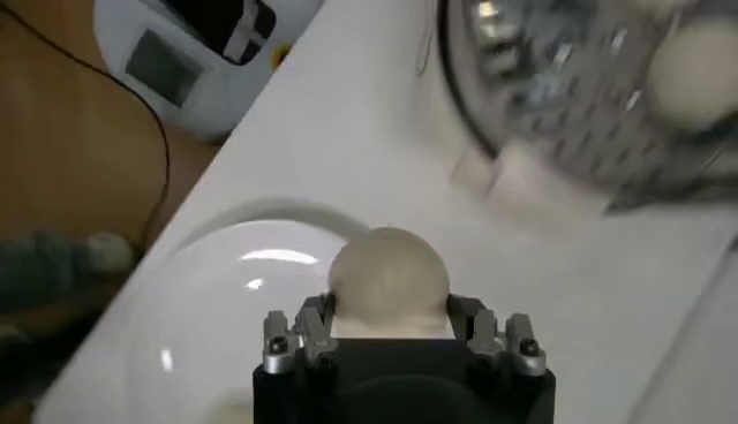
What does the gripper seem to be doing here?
It seems to be moving a pale, rounded bun between a metal steamer and a white plate.
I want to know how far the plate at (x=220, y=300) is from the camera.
approximately 42.1cm
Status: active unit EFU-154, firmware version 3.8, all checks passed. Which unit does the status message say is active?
The active unit is EFU-154.
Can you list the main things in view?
There is a black gripper, pale rounded buns, a white plate, a round metal tray with holes, a white table and a dark cable.
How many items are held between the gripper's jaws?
The gripper is holding one item.
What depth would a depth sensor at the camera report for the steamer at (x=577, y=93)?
approximately 31.3cm
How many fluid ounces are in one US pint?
There are 16 US fluid ounces in one US pint.
